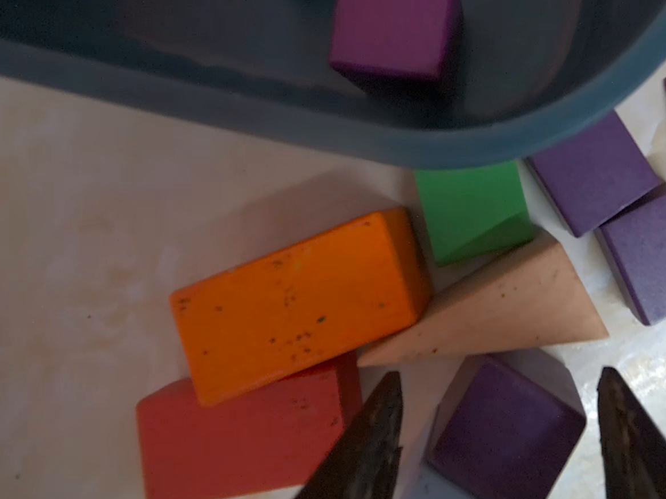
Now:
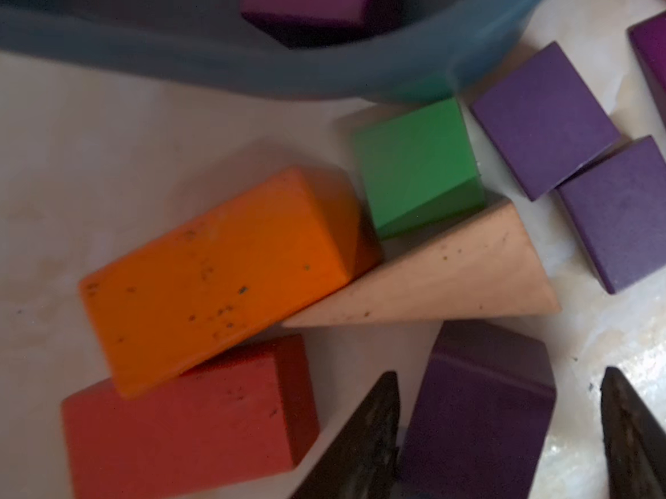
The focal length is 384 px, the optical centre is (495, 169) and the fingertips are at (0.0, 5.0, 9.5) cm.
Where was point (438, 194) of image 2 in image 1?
[489, 228]
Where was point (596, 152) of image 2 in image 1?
[637, 195]
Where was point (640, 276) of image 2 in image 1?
out of view
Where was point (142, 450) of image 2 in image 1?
[212, 453]
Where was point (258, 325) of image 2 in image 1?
[332, 352]
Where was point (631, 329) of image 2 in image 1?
[658, 356]
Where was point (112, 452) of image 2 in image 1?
[184, 453]
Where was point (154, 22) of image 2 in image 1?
[229, 55]
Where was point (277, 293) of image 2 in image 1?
[353, 325]
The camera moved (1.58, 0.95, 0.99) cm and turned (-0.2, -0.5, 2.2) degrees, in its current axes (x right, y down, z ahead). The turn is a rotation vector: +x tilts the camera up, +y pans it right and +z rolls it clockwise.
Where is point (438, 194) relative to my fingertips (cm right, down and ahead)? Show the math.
Same point in image 1: (489, 228)
Lens distortion: small
With the camera's turn undone = (489, 228) rotated by (0.2, 0.5, -2.2) degrees = (495, 227)
Parallax in x = 495 − 438 = 57 px
Pixels from centre = 495 − 495 = 0 px
Depth = (focal length × move right − pixels from centre × move ahead) / parallax = (384 × 1.58 − 0 × 0.99) / 57 = (606.72 − 0) / 57 = 606.72 / 57 = 10.6 cm
Right of the camera = (x − centre x) × depth / focal length = (438 − 495) × 10.6 / 384 = -1.6 cm
Down from the camera = (y − centre y) × depth / focal length = (194 − 169) × 10.6 / 384 = 0.7 cm
Offset = (right, down, depth) − fingertips = (-1.6, 0.7, 10.6) − (0.0, 5.0, 9.5) = (-1.6, -4.3, 1.1) cm
Between the fingers? no
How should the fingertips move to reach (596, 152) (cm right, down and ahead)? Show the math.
Same point in image 1: (637, 195)
Lens distortion: small
With the camera's turn undone = (637, 195) rotated by (0.2, 0.5, -2.2) degrees = (642, 188)
Parallax in x = 642 − 596 = 46 px
Pixels from centre = 642 − 495 = 147 px
Depth = (focal length × move right − pixels from centre × move ahead) / parallax = (384 × 1.58 − 147 × 0.99) / 46 = (606.72 − 145.53) / 46 = 461.19 / 46 = 10.0 cm
Right of the camera = (x − centre x) × depth / focal length = (596 − 495) × 10.0 / 384 = 2.6 cm
Down from the camera = (y − centre y) × depth / focal length = (152 − 169) × 10.0 / 384 = -0.4 cm
Offset = (right, down, depth) − fingertips = (2.6, -0.4, 10.0) − (0.0, 5.0, 9.5) = (2.6, -5.4, 0.5) cm
Between the fingers? no
